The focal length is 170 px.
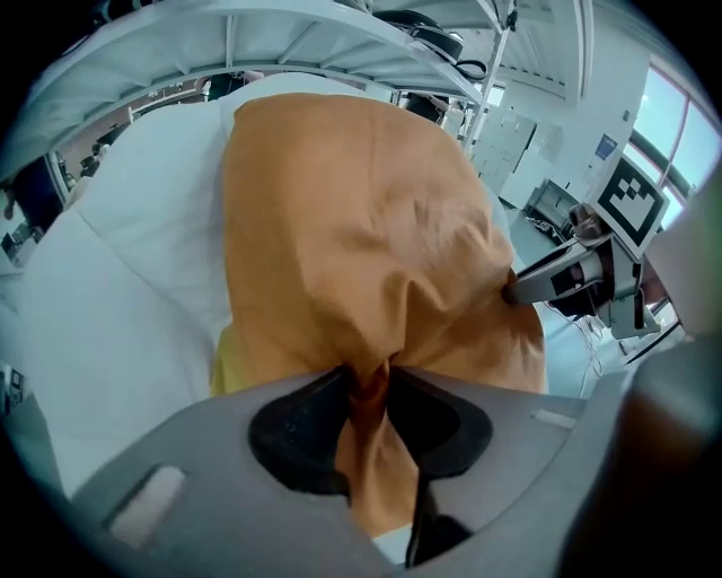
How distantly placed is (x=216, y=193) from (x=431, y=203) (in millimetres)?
233

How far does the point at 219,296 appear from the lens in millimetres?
173

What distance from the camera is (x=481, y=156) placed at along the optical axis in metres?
2.399

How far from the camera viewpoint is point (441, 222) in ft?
0.452

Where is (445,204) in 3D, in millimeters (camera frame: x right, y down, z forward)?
(75, -76, 141)

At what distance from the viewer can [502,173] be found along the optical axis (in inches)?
88.31

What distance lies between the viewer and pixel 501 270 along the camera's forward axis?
142mm

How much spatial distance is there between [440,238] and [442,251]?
11 millimetres

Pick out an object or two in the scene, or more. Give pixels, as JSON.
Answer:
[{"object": "orange cloth", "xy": [366, 388]}]

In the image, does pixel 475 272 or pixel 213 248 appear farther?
pixel 213 248

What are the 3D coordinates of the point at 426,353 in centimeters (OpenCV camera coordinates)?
(5.0, 5.4, 12.7)

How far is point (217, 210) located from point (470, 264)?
0.893 ft

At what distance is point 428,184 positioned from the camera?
0.461 ft

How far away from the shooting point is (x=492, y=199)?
32.2cm

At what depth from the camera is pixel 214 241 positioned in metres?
0.158

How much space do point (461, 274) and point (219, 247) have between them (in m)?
0.258
